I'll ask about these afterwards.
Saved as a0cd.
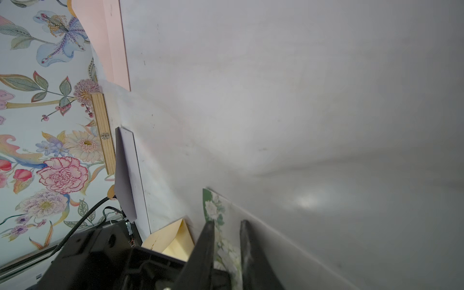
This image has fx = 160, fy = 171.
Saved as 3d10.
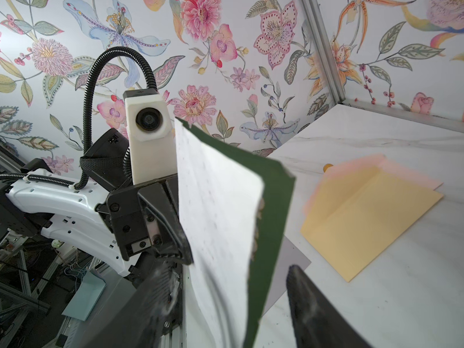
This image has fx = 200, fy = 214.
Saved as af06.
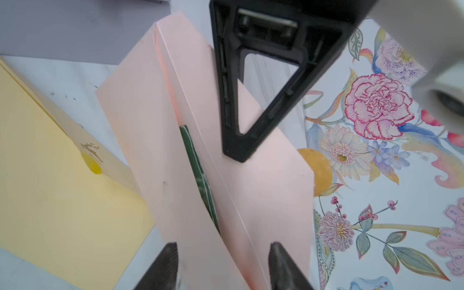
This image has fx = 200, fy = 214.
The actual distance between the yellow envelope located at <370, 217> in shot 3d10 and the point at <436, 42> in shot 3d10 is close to 36 centimeters.
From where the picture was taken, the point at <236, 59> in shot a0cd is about 8 centimeters away.
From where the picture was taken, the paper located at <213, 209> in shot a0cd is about 12 centimeters away.
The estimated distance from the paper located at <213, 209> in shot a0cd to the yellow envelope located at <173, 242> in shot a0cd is 7 centimeters.
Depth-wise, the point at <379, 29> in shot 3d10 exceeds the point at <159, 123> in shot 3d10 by 33 centimeters.
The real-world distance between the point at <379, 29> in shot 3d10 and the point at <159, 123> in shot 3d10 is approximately 61 centimeters.
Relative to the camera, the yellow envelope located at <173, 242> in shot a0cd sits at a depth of 16 centimeters.
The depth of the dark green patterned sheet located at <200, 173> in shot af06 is 13 centimeters.
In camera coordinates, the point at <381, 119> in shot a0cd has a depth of 4 centimeters.
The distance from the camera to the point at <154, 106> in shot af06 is 14 centimeters.
